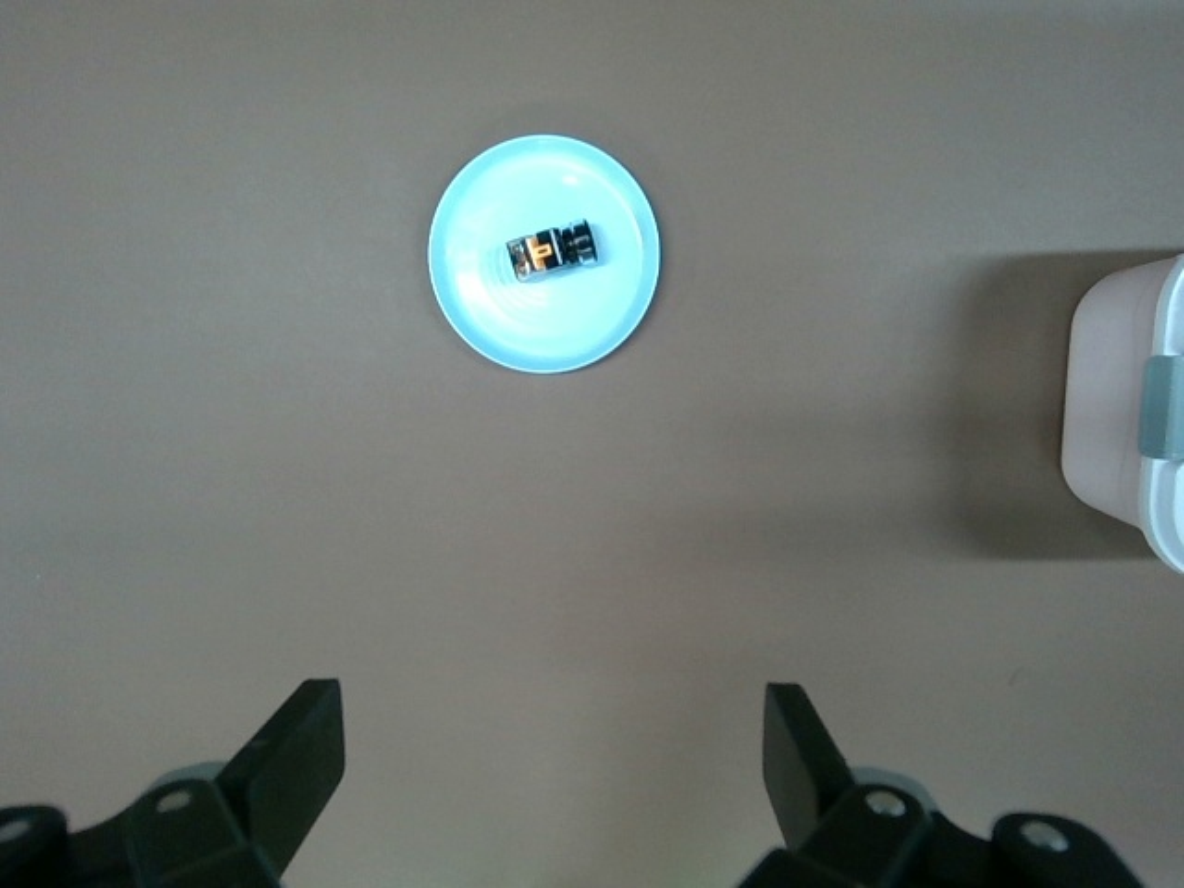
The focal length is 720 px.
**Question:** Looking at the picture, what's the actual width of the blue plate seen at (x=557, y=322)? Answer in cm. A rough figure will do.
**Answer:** 19

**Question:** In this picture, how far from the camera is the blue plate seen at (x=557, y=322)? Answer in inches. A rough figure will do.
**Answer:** 23

